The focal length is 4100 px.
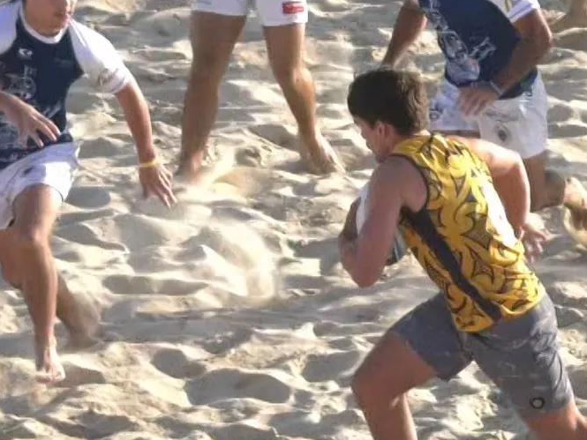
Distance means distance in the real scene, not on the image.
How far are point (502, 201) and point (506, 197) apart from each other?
0.05 feet

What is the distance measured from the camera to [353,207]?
10.1 metres

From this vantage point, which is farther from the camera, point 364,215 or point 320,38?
point 320,38

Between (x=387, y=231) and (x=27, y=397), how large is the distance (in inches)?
117

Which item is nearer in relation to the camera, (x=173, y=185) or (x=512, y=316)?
(x=512, y=316)

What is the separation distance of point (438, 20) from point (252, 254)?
159cm

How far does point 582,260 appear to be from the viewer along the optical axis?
47.2ft

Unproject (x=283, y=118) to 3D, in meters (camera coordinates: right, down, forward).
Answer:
(-0.04, -0.42, 17.14)

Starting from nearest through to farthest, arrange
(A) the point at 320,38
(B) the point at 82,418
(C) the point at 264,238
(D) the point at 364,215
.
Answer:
(D) the point at 364,215
(B) the point at 82,418
(C) the point at 264,238
(A) the point at 320,38

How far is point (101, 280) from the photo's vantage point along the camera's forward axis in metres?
14.0

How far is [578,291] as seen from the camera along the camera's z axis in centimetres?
1380

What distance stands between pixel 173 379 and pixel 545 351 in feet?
9.49

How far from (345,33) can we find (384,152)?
29.8ft

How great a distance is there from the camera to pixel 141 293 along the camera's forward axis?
13928 millimetres

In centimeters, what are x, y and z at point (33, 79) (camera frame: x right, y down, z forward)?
(-79, -42, 1244)

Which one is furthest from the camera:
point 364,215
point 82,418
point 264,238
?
point 264,238

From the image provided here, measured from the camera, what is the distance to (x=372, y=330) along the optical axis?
1338cm

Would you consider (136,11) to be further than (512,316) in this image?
Yes

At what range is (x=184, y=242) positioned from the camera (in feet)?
48.2

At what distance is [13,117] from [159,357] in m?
1.41

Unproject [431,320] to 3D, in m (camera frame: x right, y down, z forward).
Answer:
(0.34, 0.25, 10.20)

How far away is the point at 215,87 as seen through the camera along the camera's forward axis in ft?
51.6

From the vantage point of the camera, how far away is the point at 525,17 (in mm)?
13001
